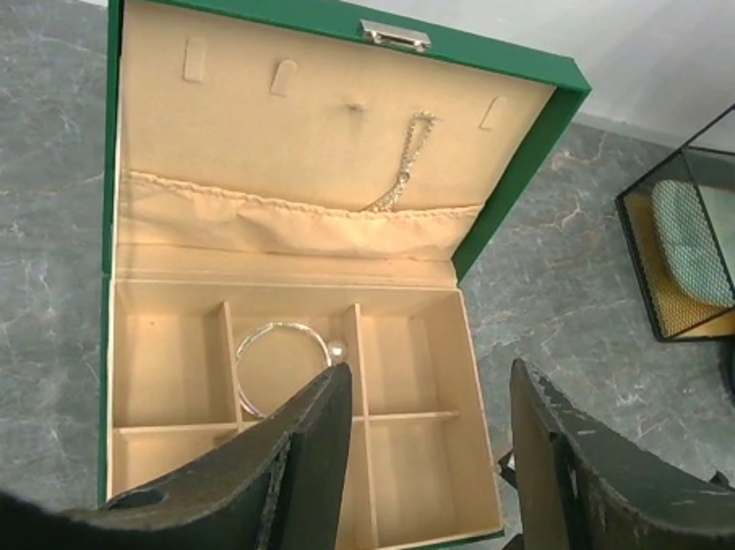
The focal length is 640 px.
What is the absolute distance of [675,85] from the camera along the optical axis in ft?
2.191

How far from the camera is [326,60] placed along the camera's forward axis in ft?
1.007

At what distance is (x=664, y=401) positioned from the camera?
55.5cm

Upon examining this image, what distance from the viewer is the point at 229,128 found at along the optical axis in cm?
33.0

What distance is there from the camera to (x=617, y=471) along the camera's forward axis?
80 mm

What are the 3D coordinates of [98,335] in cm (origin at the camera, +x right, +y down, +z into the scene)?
(-16.5, 3.7, 40.9)

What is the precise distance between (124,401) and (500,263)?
316mm

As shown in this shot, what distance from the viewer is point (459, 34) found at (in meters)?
0.309

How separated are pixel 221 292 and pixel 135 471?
0.116 meters

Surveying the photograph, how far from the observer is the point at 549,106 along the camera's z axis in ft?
1.164

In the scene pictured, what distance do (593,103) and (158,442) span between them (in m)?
0.550

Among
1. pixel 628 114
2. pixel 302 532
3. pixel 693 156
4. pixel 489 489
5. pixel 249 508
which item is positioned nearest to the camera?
pixel 249 508

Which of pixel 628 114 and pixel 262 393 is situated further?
pixel 628 114

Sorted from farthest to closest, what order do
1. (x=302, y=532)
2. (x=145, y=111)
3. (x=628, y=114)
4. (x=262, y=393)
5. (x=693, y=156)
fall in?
1. (x=628, y=114)
2. (x=693, y=156)
3. (x=262, y=393)
4. (x=145, y=111)
5. (x=302, y=532)

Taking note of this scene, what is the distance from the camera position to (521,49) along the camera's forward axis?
325 mm

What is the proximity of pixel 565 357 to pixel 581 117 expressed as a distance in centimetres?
28.4

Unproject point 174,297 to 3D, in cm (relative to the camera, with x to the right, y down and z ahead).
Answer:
(-11.6, 1.4, 40.1)

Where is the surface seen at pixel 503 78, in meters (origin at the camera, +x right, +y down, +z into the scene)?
(0.073, -0.104, 0.335)

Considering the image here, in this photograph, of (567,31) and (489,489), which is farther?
(567,31)

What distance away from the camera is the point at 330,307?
0.443 m

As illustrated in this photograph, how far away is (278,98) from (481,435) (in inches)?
9.56

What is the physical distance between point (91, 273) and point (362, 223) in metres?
0.177

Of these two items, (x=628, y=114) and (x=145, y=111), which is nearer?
(x=145, y=111)
